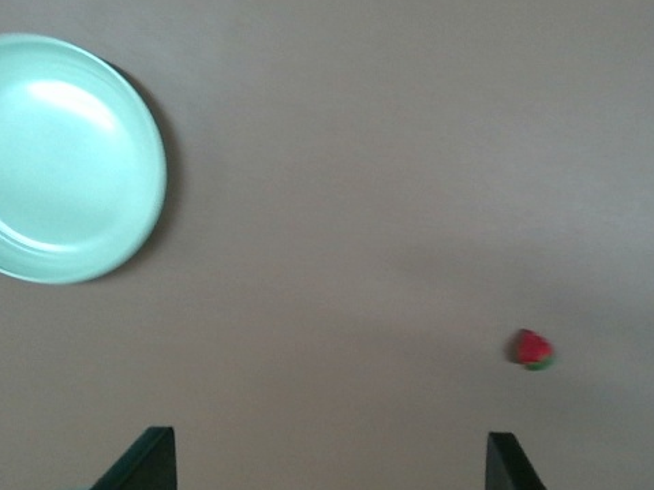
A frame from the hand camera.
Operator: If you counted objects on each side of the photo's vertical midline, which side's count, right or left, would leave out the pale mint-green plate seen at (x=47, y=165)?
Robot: right
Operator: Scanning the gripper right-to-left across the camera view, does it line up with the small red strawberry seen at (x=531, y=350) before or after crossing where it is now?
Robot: before
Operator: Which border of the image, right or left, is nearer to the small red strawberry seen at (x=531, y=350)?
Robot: right
